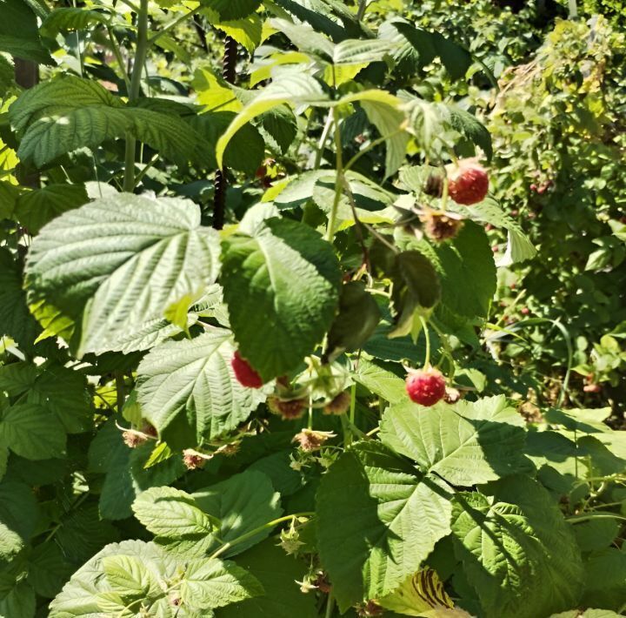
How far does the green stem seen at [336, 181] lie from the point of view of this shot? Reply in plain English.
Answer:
Somewhere near 46.6 centimeters.
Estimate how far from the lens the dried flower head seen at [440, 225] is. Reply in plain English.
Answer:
Depth: 44.9 centimeters.
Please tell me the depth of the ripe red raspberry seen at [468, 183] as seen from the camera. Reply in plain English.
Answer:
Around 45.9 centimeters.
